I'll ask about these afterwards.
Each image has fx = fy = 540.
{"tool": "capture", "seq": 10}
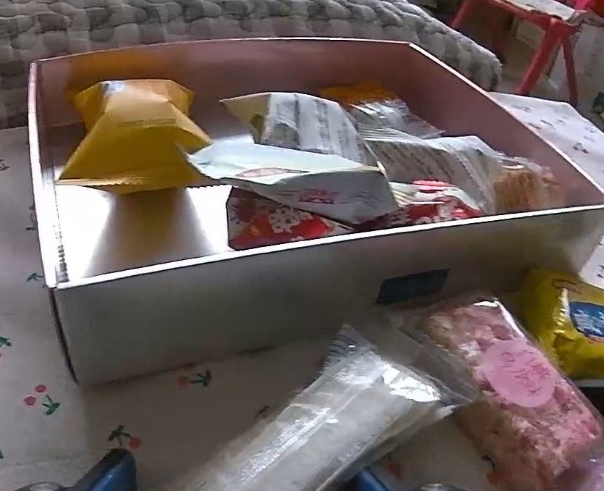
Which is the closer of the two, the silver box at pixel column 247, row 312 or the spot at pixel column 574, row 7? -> the silver box at pixel column 247, row 312
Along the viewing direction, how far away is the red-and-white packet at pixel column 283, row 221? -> 18.8 cm
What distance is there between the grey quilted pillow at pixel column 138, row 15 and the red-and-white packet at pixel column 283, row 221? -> 21.8 cm
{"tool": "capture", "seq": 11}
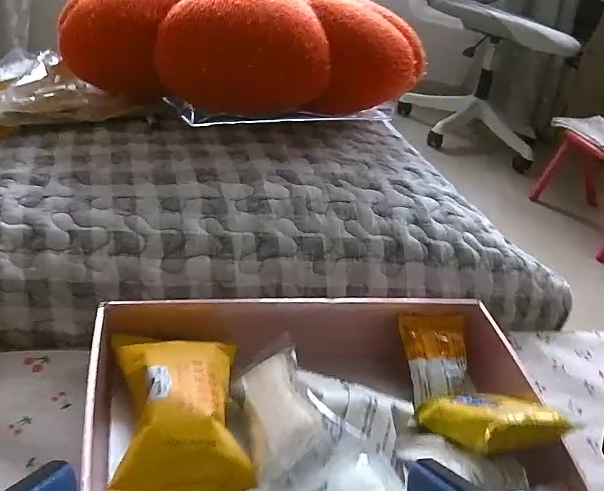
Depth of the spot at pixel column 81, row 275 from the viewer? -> 31.7 cm
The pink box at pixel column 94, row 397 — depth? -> 24.0 cm
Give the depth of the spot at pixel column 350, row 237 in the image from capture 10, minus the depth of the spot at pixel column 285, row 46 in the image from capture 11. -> -23.1 cm
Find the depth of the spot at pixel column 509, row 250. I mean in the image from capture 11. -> 42.1 cm
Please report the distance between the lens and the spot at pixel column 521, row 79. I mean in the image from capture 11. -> 190.3 cm
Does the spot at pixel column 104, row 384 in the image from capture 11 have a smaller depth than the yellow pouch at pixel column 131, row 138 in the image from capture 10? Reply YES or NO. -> NO
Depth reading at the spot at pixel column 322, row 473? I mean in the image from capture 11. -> 22.9 cm
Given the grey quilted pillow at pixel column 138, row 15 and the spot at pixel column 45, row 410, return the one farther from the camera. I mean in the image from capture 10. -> the grey quilted pillow at pixel column 138, row 15
